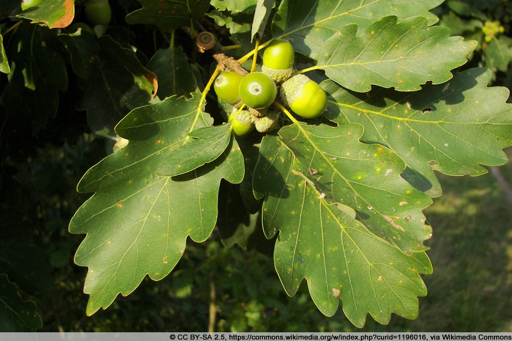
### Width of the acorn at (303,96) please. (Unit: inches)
Approximately 0.6 in.

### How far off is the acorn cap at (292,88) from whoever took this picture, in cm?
Its depth is about 28.6 cm.

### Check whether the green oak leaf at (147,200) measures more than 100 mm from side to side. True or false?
False.

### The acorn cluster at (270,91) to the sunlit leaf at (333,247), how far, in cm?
Best guess: 7.5 cm.

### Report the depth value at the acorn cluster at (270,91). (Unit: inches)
It's 10.8 in away.

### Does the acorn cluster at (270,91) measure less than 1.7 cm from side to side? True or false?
False.

